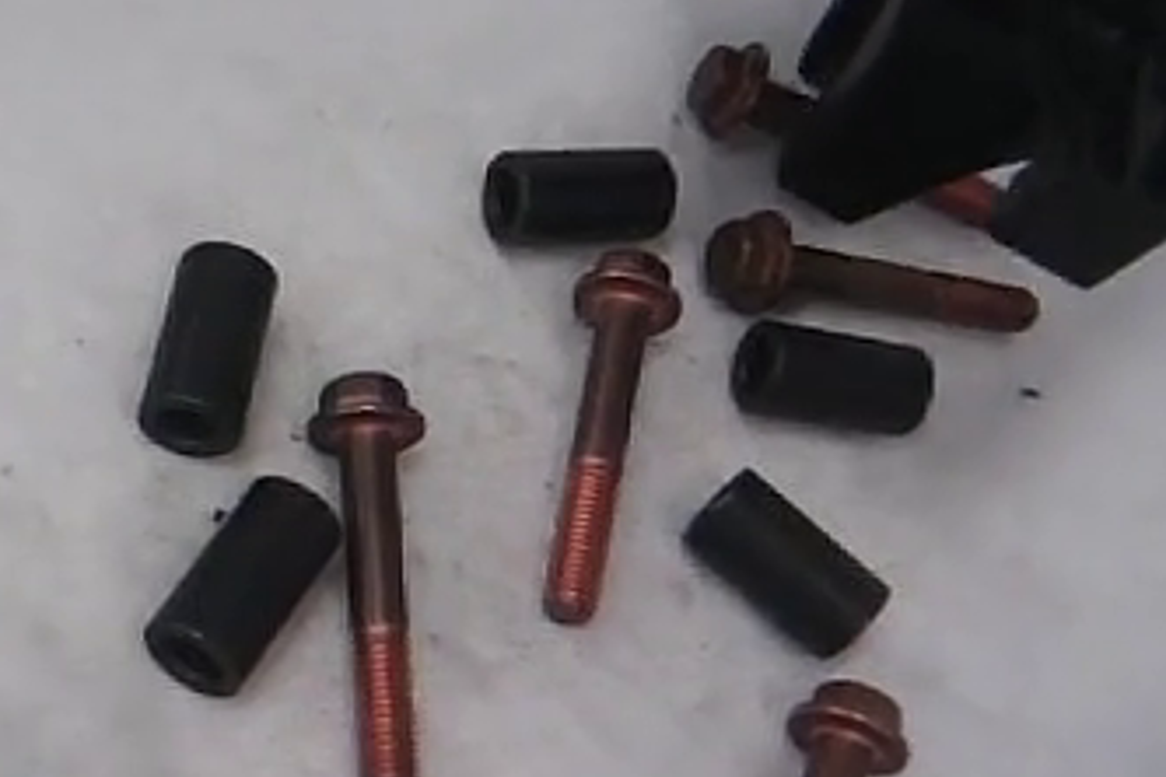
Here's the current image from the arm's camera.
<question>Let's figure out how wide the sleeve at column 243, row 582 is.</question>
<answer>1.8 centimeters</answer>
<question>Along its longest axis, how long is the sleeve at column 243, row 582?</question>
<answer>3.7 centimeters</answer>
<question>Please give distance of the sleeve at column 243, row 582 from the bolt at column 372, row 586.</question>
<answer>2.3 centimeters</answer>
